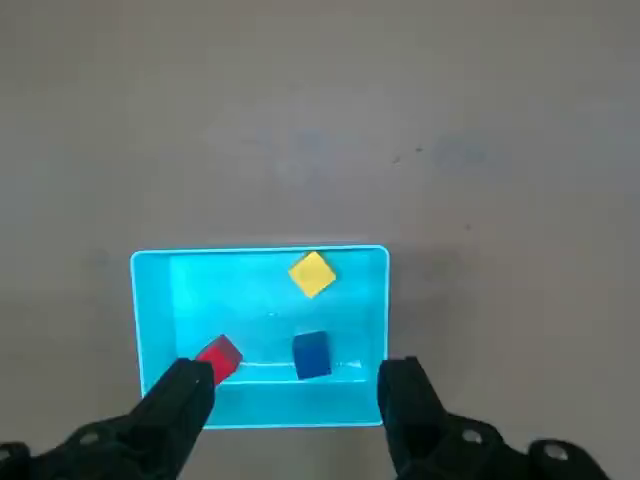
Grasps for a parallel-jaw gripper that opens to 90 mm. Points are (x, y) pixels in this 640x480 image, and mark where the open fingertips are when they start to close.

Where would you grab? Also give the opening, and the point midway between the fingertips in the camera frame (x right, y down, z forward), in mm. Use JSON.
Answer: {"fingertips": [[288, 357], [335, 350]], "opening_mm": 70, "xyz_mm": [-16, 162, 570]}

